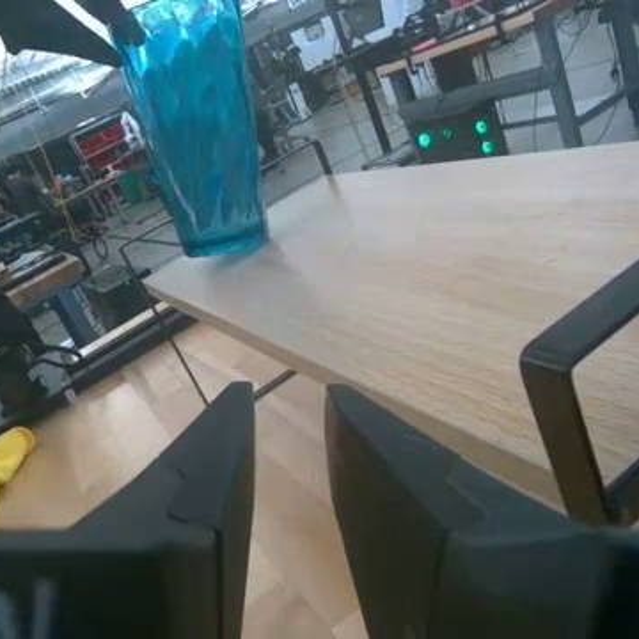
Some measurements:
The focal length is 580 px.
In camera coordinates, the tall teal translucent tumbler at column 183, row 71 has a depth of 37.7 cm.
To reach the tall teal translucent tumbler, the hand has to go left.
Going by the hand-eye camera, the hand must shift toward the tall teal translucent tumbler up.
